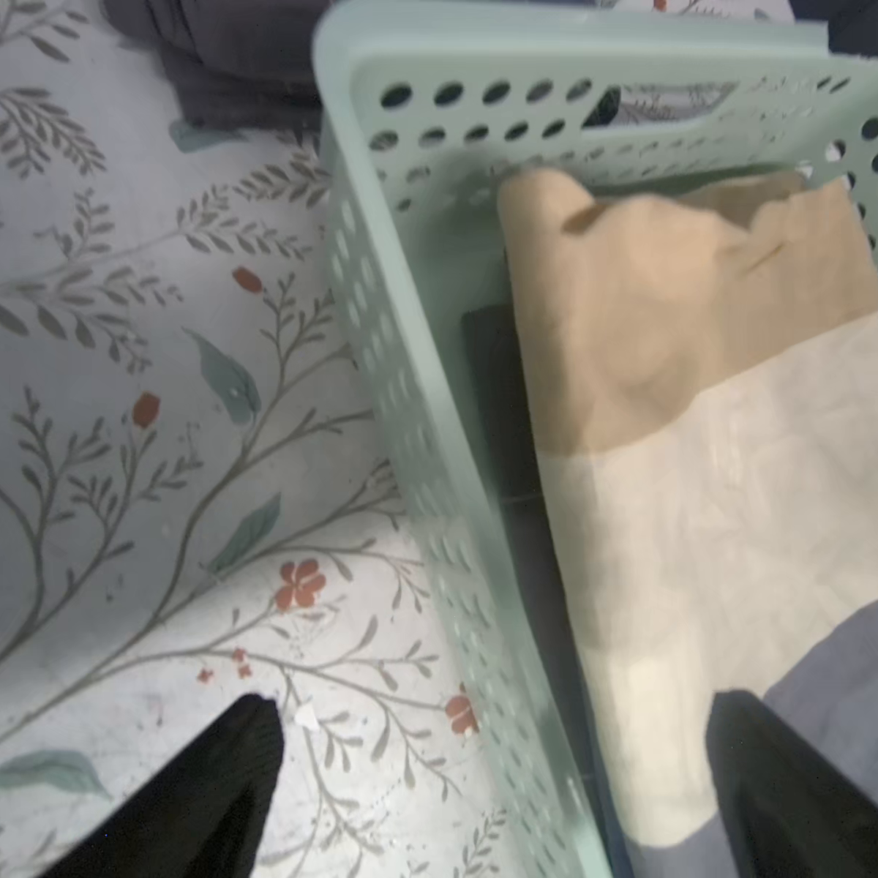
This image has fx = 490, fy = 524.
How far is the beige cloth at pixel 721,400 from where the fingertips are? 13.4 centimeters.
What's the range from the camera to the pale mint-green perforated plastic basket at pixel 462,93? 12.9 centimeters.
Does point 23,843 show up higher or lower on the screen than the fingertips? Lower.
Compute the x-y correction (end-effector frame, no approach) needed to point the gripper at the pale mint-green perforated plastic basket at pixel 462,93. Left 0.7 centimeters; up 10.5 centimeters.
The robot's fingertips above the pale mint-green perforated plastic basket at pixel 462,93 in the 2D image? No.
